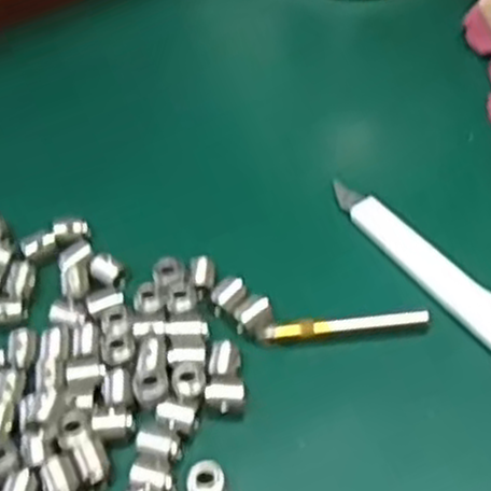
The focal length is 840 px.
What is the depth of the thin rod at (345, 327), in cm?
40.8
